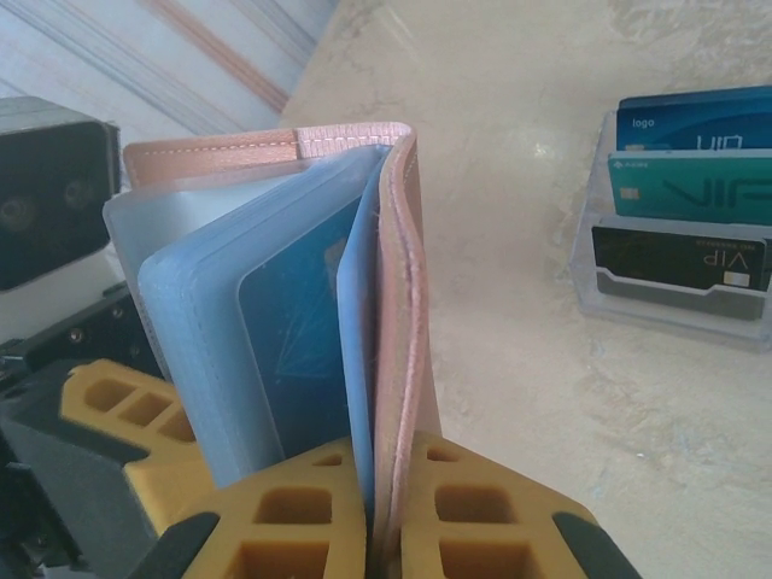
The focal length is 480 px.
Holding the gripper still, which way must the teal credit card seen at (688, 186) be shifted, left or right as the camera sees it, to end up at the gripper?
Left.

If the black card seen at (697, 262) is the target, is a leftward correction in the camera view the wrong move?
Yes.

